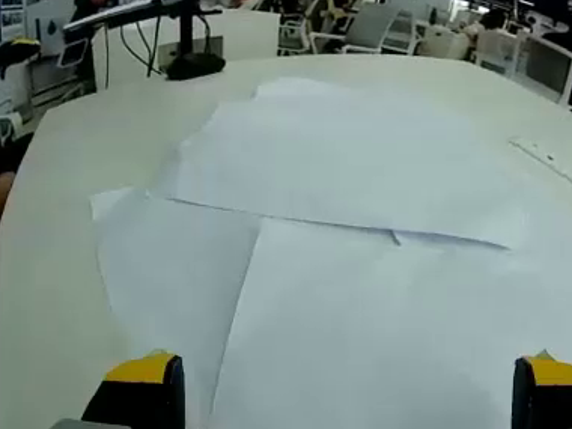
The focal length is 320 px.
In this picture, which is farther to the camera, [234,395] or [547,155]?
[547,155]

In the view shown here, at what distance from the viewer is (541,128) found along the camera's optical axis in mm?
400

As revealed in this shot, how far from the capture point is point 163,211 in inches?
8.28

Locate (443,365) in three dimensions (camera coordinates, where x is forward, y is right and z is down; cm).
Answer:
(12.2, 7.0, 7.1)

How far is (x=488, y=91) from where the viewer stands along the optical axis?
540 millimetres

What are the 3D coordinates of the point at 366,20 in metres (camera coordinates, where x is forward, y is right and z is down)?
(1.942, 0.519, -1.422)

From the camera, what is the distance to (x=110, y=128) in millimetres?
326

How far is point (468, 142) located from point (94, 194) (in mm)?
382

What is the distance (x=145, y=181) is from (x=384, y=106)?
0.975ft

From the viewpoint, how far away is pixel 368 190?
22.9 centimetres

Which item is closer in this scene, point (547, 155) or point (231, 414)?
point (231, 414)

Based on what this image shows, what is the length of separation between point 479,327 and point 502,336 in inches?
0.57

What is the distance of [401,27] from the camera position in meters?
2.696

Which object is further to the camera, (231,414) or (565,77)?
(565,77)

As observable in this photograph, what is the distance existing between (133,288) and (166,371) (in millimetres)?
81

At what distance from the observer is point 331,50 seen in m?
2.349

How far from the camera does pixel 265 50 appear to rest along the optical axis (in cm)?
193.7
